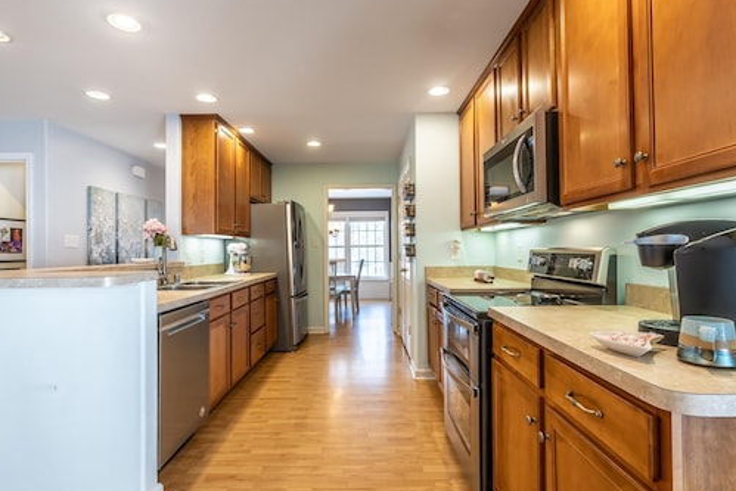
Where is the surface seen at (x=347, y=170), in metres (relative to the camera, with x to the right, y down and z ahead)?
(-0.28, -1.03, 5.21)

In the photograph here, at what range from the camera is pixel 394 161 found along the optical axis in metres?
5.13

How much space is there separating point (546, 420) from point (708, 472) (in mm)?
491

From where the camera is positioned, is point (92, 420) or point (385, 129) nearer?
point (92, 420)

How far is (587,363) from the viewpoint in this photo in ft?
3.04

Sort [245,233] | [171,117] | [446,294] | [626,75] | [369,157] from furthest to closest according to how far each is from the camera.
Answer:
[369,157] → [245,233] → [171,117] → [446,294] → [626,75]

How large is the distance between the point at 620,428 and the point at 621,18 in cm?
126

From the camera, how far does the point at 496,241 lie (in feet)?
10.8

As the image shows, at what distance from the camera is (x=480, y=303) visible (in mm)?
1845

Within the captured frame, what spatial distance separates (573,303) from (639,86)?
0.95 meters

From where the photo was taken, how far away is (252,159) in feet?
14.4

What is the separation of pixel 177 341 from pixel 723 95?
233cm

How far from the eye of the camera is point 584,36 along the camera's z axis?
1.46 m

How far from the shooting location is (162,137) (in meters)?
4.00

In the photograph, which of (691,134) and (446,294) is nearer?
(691,134)

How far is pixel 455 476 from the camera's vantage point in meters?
1.89

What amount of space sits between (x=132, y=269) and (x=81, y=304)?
844mm

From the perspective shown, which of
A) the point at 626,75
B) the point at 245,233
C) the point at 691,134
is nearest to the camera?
the point at 691,134

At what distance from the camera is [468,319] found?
1761 mm

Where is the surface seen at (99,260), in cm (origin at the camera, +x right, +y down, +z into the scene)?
(-286, 16, 401)

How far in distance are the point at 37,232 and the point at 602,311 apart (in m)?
4.26

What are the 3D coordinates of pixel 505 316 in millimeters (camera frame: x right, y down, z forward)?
(524, 272, 1453)
